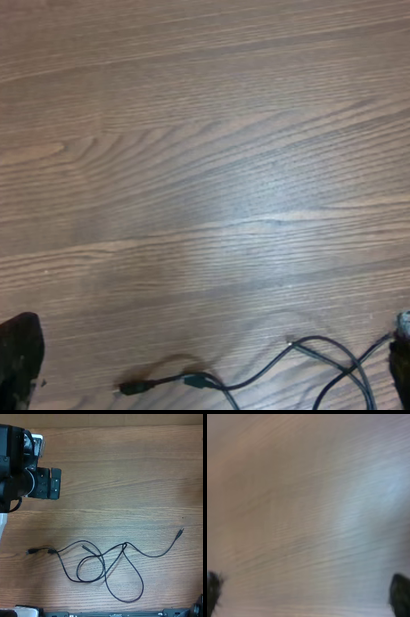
How much distance separates the camera from the point at (348, 67) (cm)? Digits only.
44.8
How much distance separates the camera from the plug near (134, 386) (cm)? Digits only.
40.4
How much distance separates the camera from the point at (280, 227) (cm)? Digits only.
42.4
How much distance separates the camera from the point at (120, 39) (cm)? Digits only.
45.7
